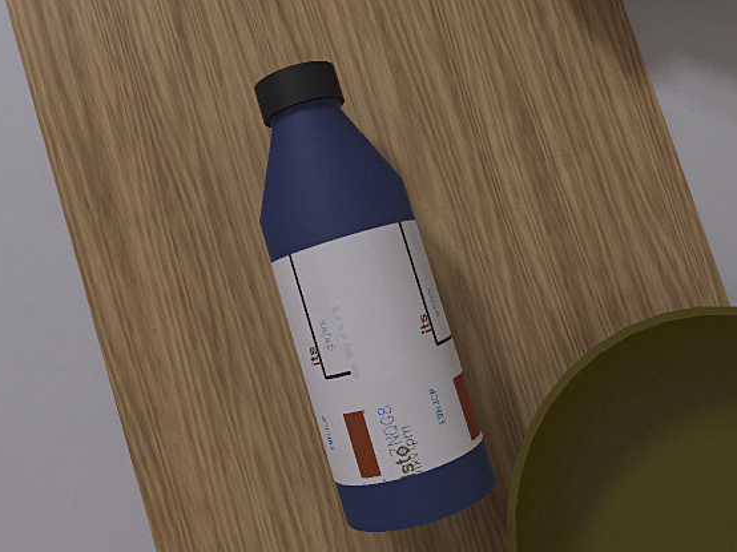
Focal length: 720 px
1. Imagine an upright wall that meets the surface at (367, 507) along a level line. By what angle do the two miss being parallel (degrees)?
48°
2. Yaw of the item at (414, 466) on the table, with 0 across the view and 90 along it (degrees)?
73°
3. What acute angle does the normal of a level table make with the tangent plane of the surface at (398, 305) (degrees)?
68°
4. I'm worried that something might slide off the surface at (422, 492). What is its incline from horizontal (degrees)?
1°
